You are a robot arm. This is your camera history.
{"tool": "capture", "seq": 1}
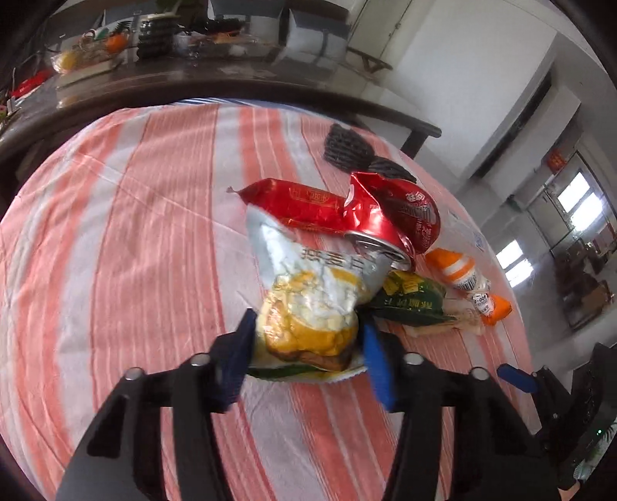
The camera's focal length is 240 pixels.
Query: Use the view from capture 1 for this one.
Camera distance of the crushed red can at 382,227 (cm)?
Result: Roughly 13.5 cm
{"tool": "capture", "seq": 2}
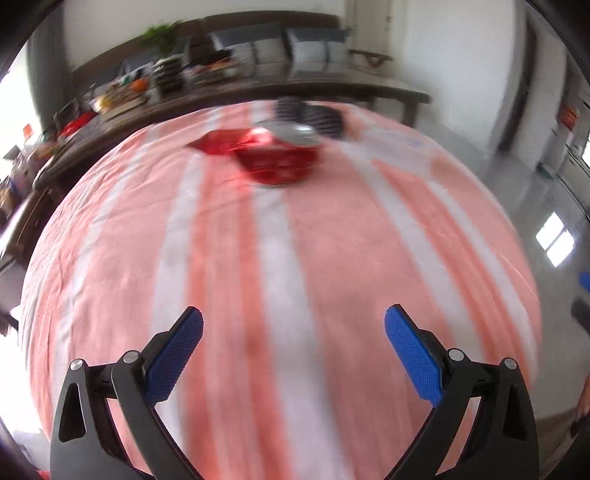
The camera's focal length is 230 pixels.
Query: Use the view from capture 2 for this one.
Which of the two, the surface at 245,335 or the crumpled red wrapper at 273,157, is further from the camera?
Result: The crumpled red wrapper at 273,157
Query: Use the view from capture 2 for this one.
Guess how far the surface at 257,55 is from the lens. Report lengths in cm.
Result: Roughly 130.0 cm
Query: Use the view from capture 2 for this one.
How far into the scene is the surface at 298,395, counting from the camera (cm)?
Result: Roughly 9.9 cm
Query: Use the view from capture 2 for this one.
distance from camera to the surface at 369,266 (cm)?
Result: Roughly 15.2 cm
